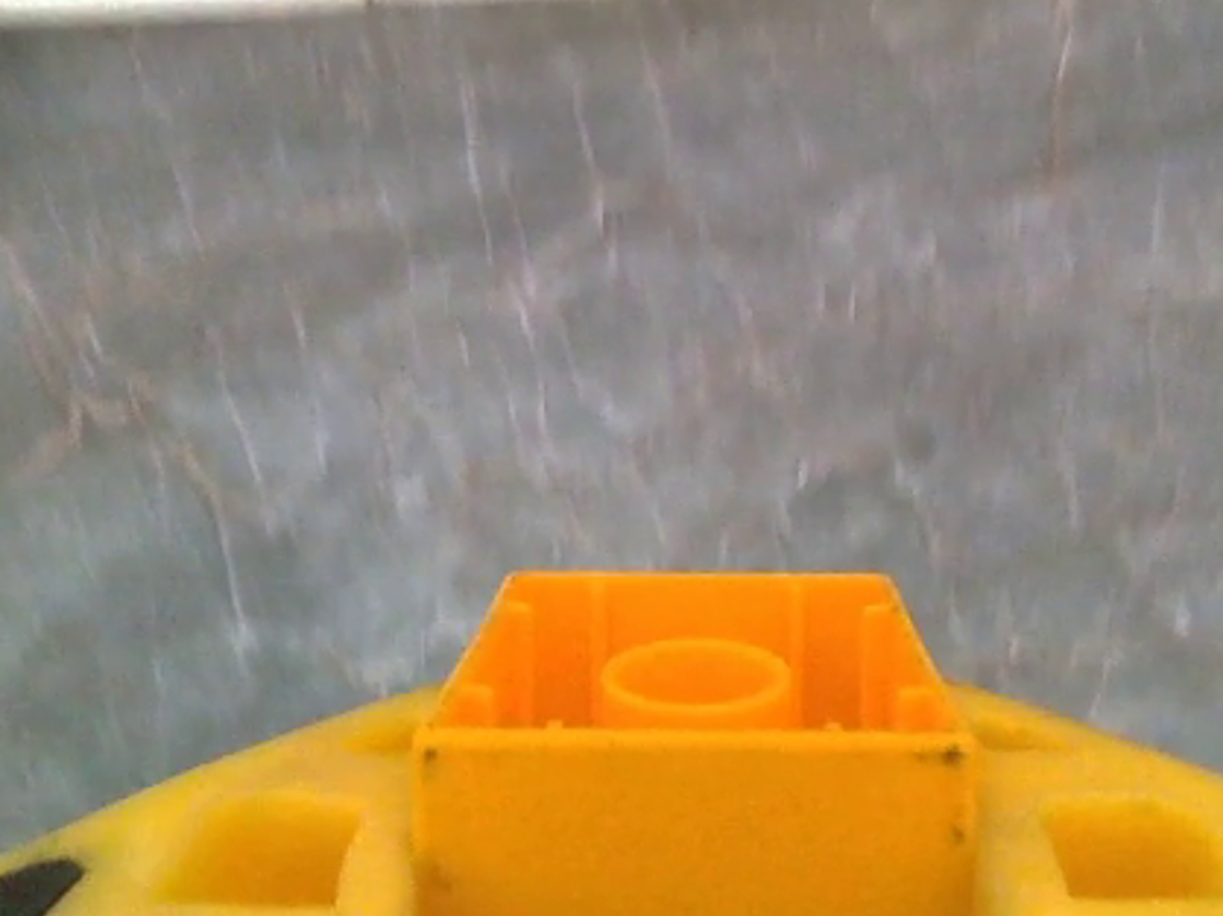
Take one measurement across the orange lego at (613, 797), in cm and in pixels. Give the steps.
Physical span: about 3.2 cm
Endpoints: (411, 797), (978, 797)
Span in pixels = 978 - 411 = 567 px
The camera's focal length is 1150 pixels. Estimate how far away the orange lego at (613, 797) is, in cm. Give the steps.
Depth = focal length * physical span / span in pixels = 1150 * 3.2 / 567 = 6.5 cm
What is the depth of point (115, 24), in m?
0.226
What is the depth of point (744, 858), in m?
0.063
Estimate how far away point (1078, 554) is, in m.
0.184
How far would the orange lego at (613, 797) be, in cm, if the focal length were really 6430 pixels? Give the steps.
Depth = focal length * physical span / span in pixels = 6430 * 3.2 / 567 = 36.3 cm
